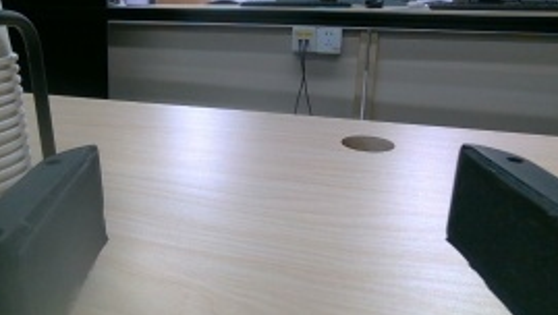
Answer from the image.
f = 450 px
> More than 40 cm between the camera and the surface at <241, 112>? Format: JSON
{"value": true}
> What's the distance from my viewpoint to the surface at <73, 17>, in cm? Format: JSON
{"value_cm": 131.0}
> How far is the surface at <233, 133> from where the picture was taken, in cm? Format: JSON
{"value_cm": 45.5}
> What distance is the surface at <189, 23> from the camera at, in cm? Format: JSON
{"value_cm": 158.5}
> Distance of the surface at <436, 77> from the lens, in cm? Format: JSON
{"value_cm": 151.1}
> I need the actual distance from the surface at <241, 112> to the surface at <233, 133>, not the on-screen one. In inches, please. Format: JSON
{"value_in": 3.2}
